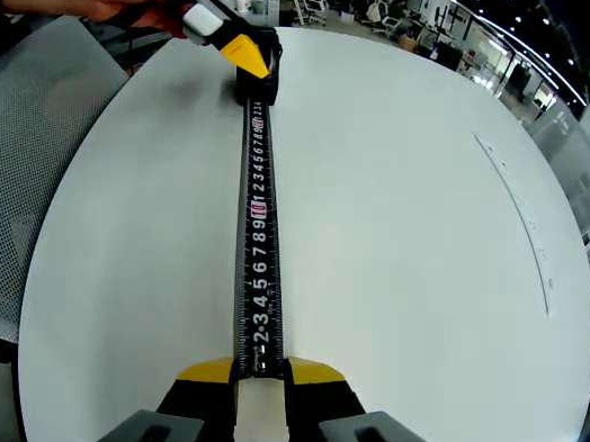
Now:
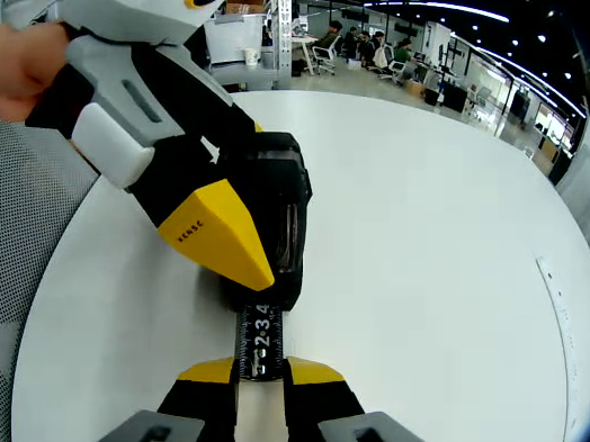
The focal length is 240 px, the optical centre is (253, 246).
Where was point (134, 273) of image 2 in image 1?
[175, 103]
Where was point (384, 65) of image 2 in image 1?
[377, 20]
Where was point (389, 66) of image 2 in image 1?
[382, 21]
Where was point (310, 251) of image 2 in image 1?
[284, 88]
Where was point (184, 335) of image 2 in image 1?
[211, 117]
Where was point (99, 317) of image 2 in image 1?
[150, 123]
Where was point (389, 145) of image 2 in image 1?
[347, 56]
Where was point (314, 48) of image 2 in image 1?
[305, 0]
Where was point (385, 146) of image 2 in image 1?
[344, 56]
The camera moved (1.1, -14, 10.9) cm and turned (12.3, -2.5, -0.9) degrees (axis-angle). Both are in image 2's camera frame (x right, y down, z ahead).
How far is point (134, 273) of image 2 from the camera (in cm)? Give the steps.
In image 1: (175, 103)
Lens distortion: too large to triangulate
Depth by eye ≈ 16.8 cm
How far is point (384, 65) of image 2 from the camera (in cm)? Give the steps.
In image 1: (377, 20)
Lens distortion: too large to triangulate
Depth by eye ≈ 311.4 cm
